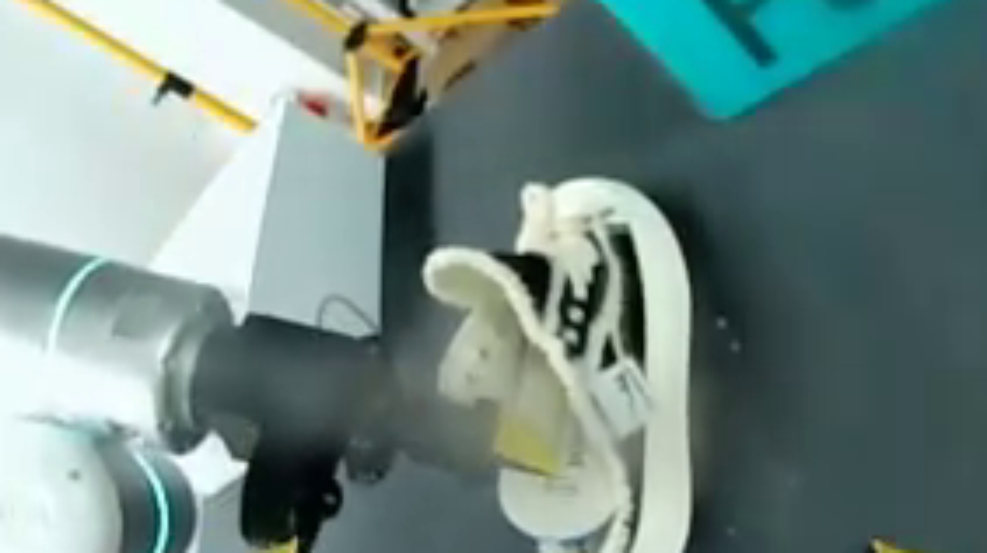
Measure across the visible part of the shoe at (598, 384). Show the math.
Actual span: about 13.5 cm
Endpoints: (441, 388), (686, 383)
Span in pixels = sqrt((686 - 441)^2 + (388 - 383)^2) = 245 px
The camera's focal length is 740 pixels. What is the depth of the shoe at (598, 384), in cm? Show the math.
Distance = focal length * actual span / span in pixels = 740 * 13.5 / 245 = 40.8 cm
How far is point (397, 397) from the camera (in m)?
0.38
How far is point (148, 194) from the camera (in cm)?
185.1
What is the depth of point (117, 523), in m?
0.34
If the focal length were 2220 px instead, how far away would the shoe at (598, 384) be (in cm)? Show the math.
Distance = focal length * actual span / span in pixels = 2220 * 13.5 / 245 = 122.3 cm
